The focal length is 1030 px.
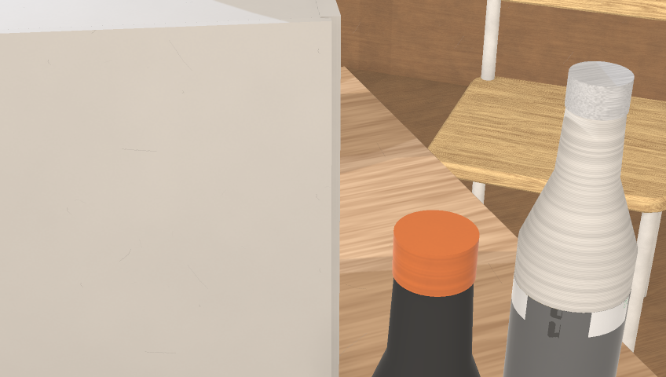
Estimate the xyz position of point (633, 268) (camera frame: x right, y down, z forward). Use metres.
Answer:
(0.151, 0.040, 0.517)

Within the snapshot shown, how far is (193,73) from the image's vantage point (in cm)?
38.2

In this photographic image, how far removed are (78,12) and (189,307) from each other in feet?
0.43

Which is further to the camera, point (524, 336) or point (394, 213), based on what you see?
point (394, 213)

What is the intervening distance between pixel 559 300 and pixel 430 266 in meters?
0.18

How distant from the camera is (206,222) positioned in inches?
16.30

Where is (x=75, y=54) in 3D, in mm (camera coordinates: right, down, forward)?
(-93, -48, 373)

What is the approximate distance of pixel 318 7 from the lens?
38.8 centimetres

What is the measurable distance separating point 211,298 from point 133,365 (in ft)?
0.16

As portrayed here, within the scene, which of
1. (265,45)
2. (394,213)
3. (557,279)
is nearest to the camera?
(265,45)

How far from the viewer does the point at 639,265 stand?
5.924ft

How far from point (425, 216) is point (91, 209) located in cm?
13.3

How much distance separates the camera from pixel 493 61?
2143mm

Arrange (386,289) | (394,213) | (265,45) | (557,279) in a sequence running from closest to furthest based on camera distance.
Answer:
(265,45)
(557,279)
(386,289)
(394,213)

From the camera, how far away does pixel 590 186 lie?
0.49 m

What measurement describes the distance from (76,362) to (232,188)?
108mm

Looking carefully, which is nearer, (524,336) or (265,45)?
(265,45)

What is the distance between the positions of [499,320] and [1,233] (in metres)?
0.39

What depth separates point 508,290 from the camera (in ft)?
2.38

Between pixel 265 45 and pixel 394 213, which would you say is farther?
pixel 394 213

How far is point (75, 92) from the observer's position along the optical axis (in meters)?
0.38

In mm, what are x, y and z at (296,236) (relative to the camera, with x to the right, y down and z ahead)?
(-15, 19, 422)

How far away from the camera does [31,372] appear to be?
0.44 m
